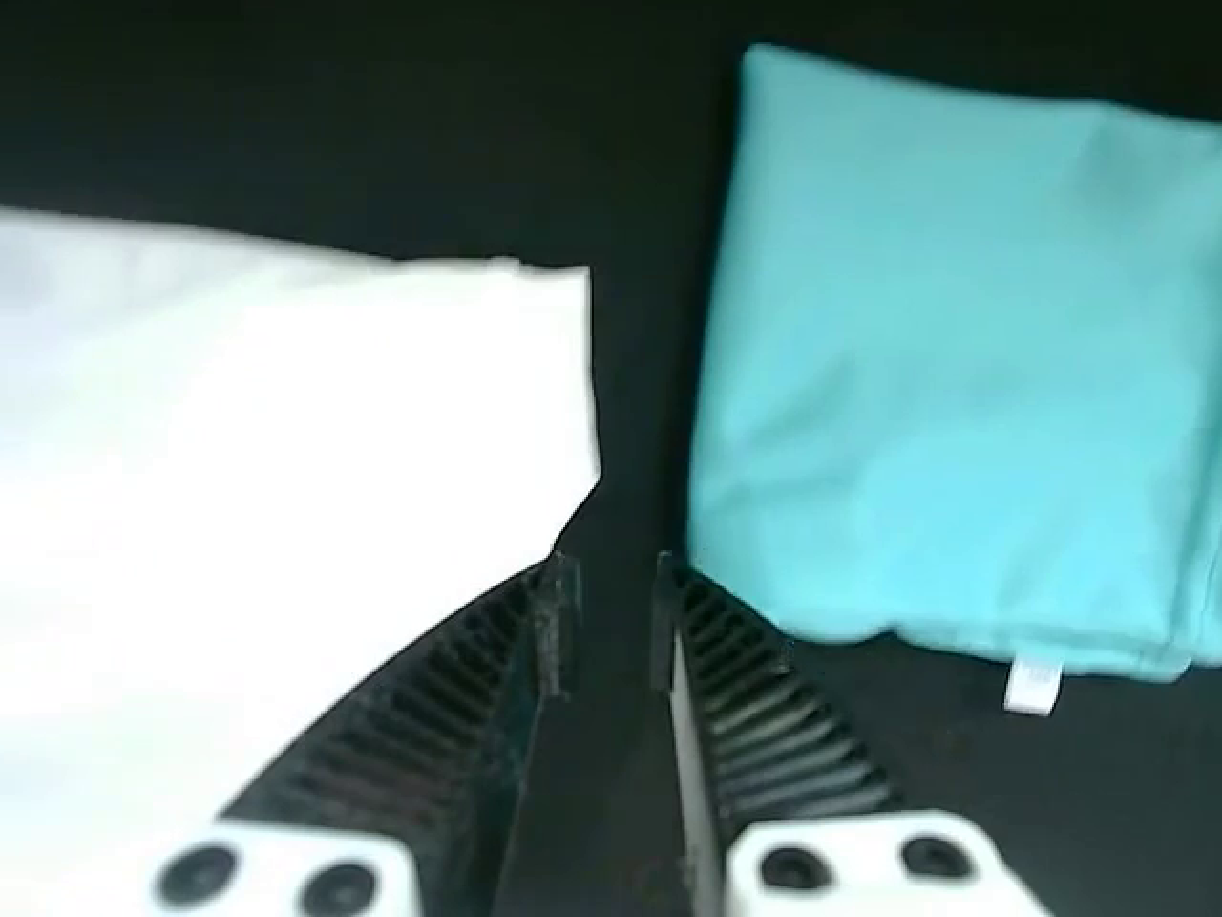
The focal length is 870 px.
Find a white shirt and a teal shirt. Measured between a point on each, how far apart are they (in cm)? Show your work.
White shirt: pixel (289, 440), depth: about 24.0 cm
Teal shirt: pixel (955, 365), depth: about 24.1 cm
Gap in the image plane: about 18.5 cm
Depth gap = 24.1 - 24.0 = 0.1 cm
Distance = sqrt(gap in the image plane^2 + depth gap^2) = sqrt(18.5^2 + 0.1^2) = 18.5 cm
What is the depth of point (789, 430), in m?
0.232
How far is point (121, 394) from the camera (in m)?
0.233
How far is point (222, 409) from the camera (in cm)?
23.7
